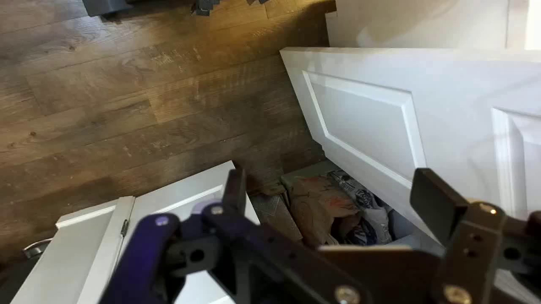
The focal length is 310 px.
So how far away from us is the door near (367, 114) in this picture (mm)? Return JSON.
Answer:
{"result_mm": 833}
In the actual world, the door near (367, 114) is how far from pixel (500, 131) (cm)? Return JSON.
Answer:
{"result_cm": 37.9}
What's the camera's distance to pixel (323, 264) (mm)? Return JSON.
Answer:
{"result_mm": 80}
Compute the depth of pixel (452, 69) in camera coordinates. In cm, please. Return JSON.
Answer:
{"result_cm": 49.7}
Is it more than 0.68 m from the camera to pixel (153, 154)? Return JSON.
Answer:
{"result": true}
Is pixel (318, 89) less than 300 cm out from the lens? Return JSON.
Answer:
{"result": true}
